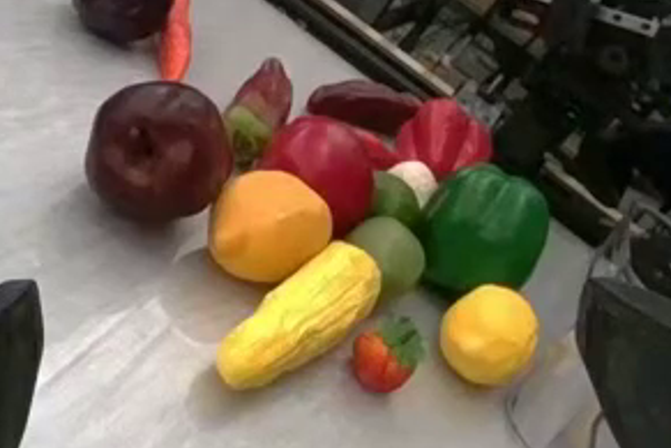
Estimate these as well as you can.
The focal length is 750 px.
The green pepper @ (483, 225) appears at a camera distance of 43.6 centimeters.
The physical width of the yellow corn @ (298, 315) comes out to 3.5 centimeters.
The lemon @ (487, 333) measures 5.5 centimeters across.
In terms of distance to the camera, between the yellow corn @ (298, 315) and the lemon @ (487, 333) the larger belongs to the lemon.
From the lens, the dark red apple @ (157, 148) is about 33.6 centimeters away.
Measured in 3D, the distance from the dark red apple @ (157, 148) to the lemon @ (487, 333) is 19.8 centimeters.
